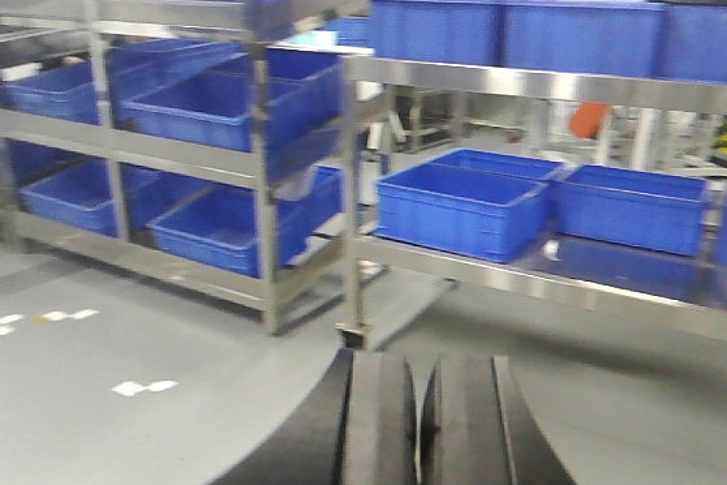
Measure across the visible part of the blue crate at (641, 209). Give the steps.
Actual size ≈ 35.2 cm
Edges: (558, 198), (701, 218)
Apparent size = √((701 - 558)² + (218 - 198)²) = 144 px
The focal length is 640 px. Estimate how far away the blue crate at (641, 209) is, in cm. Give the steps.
Depth = focal length · actual size / apparent size = 640 · 35.2 / 144 = 156.4 cm
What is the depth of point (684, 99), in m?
1.277
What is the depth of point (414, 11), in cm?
150.0
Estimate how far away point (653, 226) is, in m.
1.625
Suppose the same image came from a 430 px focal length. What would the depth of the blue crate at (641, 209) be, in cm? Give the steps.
Depth = focal length · actual size / apparent size = 430 · 35.2 / 144 = 105.1 cm
